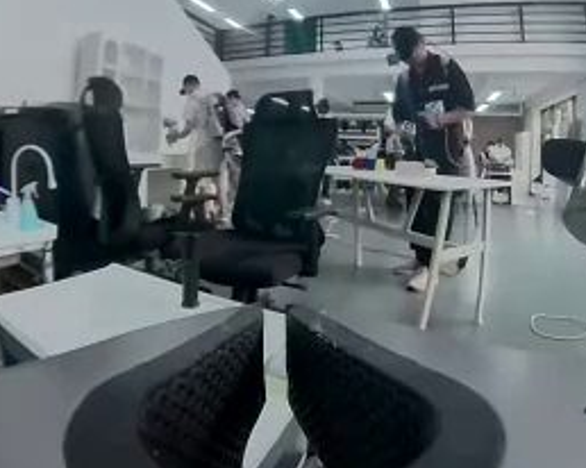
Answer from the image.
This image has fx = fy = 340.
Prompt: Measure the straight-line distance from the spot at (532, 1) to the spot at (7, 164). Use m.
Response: 7.73

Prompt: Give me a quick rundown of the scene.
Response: It's a bright, open indoor workspace with a grey floor, black mesh office chairs and white tables. A person in a dark top and cap stands at a table on the right, and more people are in the background. A railed upper level runs along the back, and the gripper's two black fingers fill the bottom of the frame.

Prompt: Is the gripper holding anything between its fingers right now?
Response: No, there's nothing held between the two black fingers.

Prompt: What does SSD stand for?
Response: Solid-state drive

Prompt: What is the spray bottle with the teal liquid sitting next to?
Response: It's next to the curved white faucet on the left.

